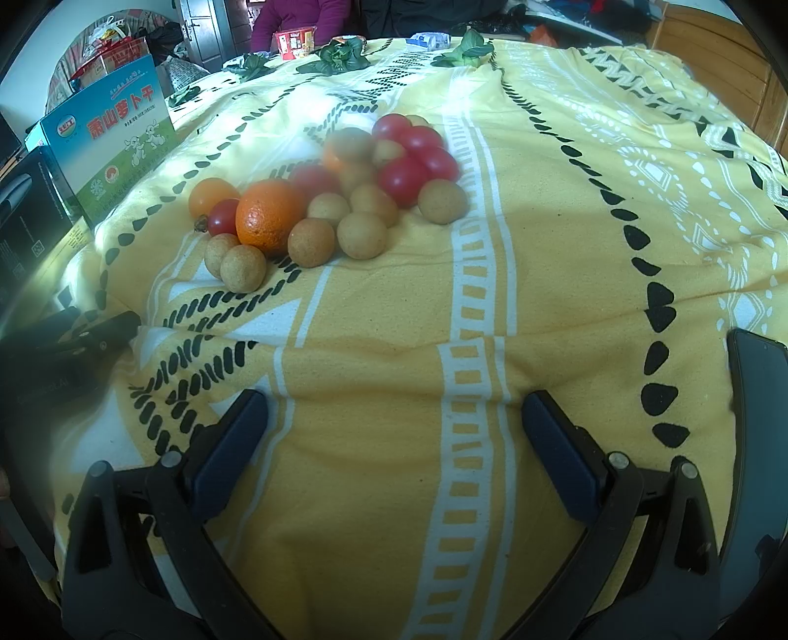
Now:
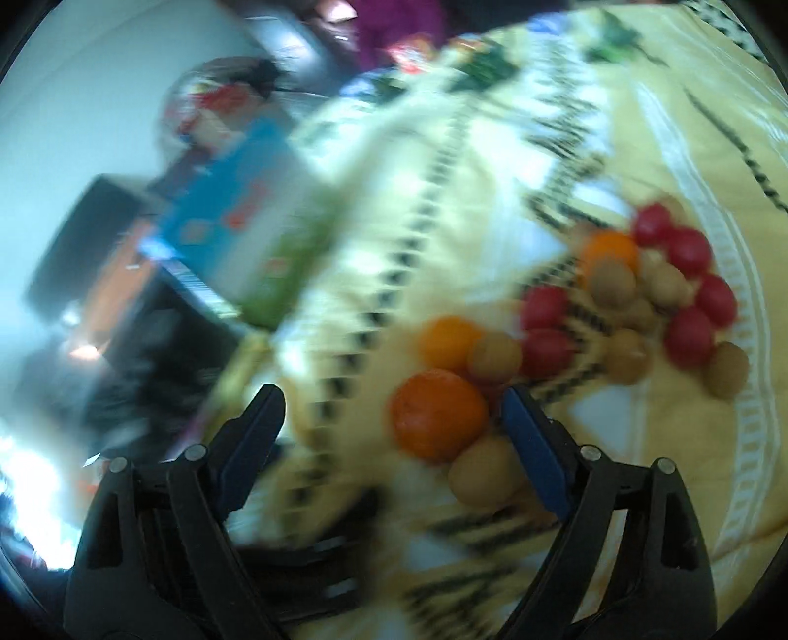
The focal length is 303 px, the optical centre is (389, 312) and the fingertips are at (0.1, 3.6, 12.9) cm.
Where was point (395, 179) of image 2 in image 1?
[221, 121]
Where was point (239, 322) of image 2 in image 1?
[74, 215]
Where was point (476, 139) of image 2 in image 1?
[295, 97]
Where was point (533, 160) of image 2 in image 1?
[324, 104]
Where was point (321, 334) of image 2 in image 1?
[126, 210]
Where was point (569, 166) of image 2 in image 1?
[346, 105]
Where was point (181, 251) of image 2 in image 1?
[50, 140]
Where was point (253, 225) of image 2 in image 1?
[108, 135]
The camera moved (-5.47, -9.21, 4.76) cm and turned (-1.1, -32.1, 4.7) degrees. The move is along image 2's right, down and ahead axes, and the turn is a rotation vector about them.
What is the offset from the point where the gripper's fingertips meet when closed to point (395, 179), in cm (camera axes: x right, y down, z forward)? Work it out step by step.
Same point in image 1: (221, 121)
Lens distortion: too large to triangulate
Estimated depth ≈ 28.9 cm
Right of the camera ≈ 0.6 cm
Down from the camera ≈ -13.6 cm
Offset = (right, down, depth) − fingertips = (0.6, -13.6, 28.9) − (0.1, 3.6, 12.9) = (0.5, -17.2, 16.0) cm
Between the fingers? no
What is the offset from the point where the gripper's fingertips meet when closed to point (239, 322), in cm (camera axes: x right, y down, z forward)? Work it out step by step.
Same point in image 1: (74, 215)
Lens distortion: too large to triangulate
Estimated depth ≈ 25.3 cm
Right of the camera ≈ -13.7 cm
Down from the camera ≈ 0.9 cm
Offset = (right, down, depth) − fingertips = (-13.7, 0.9, 25.3) − (0.1, 3.6, 12.9) = (-13.8, -2.7, 12.4) cm
Between the fingers? no
